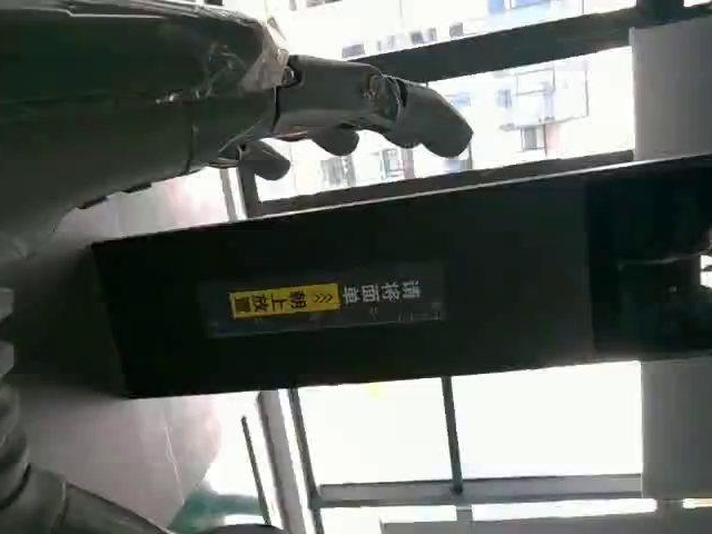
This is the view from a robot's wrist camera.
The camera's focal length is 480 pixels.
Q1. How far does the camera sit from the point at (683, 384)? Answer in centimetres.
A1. That's 185.5 cm.

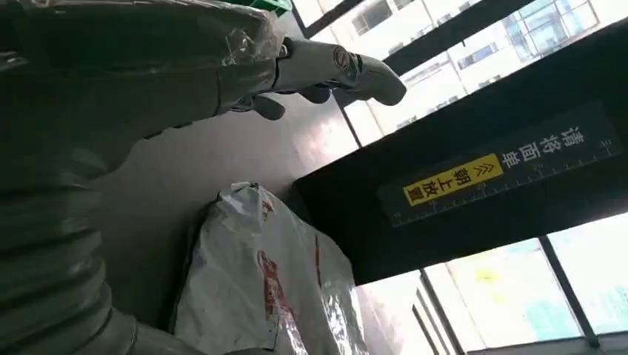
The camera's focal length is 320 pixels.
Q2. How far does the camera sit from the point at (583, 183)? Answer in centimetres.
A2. That's 26.2 cm.

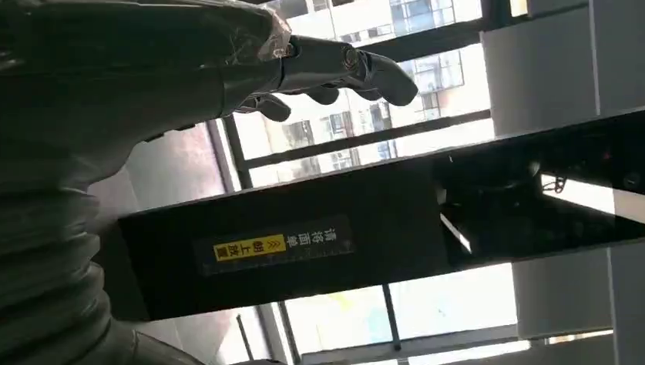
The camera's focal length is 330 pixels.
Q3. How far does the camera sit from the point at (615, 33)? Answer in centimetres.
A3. That's 168.3 cm.

